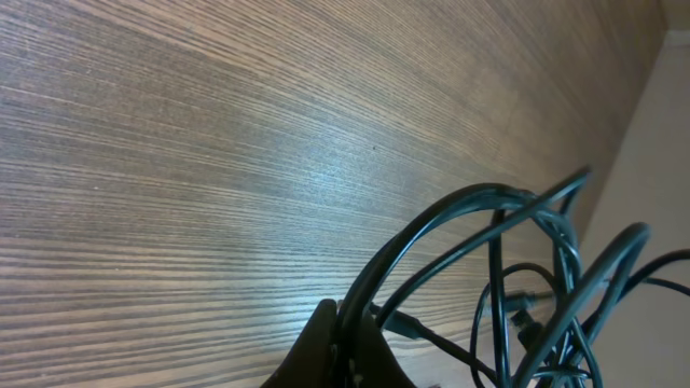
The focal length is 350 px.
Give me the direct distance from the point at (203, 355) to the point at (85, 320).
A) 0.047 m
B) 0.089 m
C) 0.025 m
B)
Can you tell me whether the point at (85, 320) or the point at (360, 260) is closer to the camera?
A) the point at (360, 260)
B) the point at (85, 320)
B)
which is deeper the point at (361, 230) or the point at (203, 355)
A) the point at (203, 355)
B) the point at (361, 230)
B)
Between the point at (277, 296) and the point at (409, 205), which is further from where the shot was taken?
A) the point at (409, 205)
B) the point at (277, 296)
A)
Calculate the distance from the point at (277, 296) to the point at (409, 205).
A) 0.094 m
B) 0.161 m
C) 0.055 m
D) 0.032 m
B)
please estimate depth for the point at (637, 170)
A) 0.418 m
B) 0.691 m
B)
